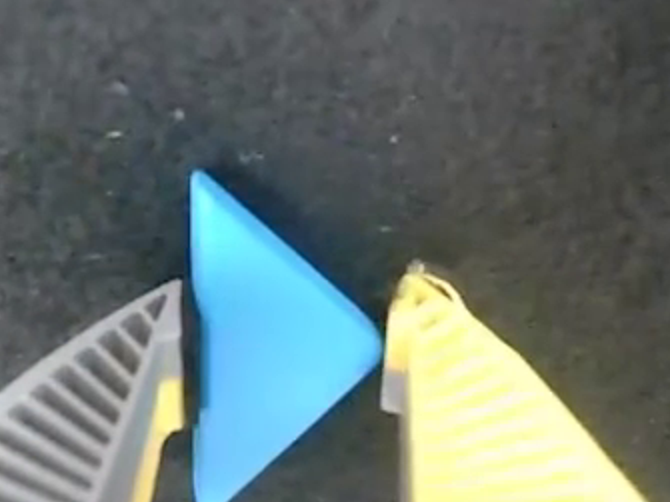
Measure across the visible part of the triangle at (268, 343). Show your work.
Physical span ≈ 2.2 cm
Edges: (198, 345), (380, 341)
Apparent span = √((380 - 198)² + (345 - 341)²) = 182 px
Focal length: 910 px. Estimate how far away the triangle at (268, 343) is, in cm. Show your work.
Distance = focal length × physical span / apparent span = 910 × 2.2 / 182 = 11.0 cm
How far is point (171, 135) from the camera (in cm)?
10.6
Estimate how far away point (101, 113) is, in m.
0.104
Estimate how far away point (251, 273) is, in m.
0.107
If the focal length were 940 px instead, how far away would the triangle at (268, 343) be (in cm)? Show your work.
Distance = focal length × physical span / apparent span = 940 × 2.2 / 182 = 11.4 cm
